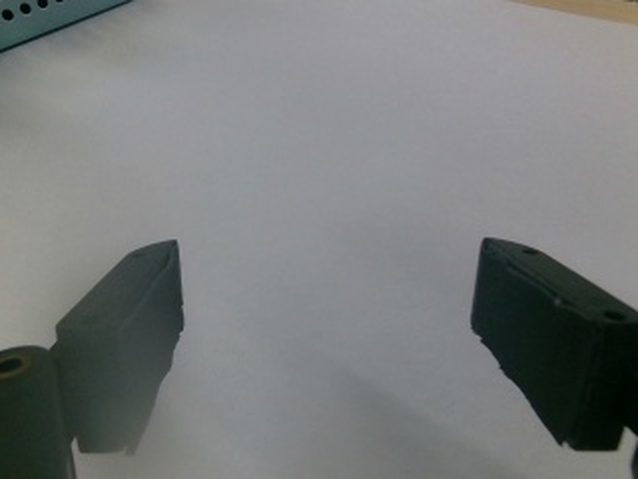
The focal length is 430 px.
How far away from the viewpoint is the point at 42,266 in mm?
188

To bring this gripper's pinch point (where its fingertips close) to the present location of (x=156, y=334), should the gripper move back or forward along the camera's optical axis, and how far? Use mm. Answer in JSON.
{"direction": "back", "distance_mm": 34}

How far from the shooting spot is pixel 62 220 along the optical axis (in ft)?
0.678

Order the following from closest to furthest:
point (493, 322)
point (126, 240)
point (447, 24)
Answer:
point (493, 322)
point (126, 240)
point (447, 24)

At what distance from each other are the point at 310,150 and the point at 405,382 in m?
0.133

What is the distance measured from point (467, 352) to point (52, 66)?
0.348 metres

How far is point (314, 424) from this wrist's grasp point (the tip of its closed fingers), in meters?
0.061

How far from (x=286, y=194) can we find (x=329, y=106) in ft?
0.261

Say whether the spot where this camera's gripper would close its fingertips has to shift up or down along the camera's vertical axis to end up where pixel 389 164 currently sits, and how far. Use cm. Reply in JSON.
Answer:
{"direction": "up", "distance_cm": 4.5}

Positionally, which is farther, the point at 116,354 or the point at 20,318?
the point at 20,318

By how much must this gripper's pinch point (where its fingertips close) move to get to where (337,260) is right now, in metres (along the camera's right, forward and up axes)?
(0.006, 0.073, -0.003)

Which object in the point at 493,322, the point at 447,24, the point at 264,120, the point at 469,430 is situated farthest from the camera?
the point at 447,24

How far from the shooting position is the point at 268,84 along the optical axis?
28.4 cm

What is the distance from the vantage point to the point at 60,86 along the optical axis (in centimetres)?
29.5

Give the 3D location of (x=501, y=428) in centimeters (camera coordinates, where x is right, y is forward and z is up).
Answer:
(5.7, 14.0, -5.9)

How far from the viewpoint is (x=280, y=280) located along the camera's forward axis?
18.0 centimetres

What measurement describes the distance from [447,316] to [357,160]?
0.321 feet

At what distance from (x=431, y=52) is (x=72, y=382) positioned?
0.995 ft

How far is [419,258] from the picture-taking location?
0.607ft

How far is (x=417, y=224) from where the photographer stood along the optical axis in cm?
19.8

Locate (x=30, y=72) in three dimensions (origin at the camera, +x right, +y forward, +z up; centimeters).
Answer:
(-21.9, 31.2, 12.7)

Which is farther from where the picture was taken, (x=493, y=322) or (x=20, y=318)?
(x=20, y=318)

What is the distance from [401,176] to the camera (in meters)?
0.219

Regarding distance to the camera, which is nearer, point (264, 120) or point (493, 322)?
point (493, 322)

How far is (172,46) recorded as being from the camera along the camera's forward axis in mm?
328

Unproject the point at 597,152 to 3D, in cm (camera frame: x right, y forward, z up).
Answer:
(13.9, 22.6, 4.4)
